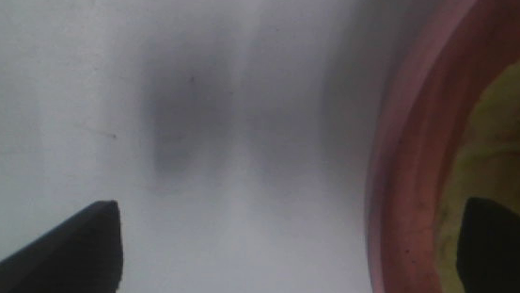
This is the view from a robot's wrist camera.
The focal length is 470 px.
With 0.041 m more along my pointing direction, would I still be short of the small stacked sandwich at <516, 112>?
no
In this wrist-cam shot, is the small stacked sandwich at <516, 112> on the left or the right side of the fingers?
Should be right.
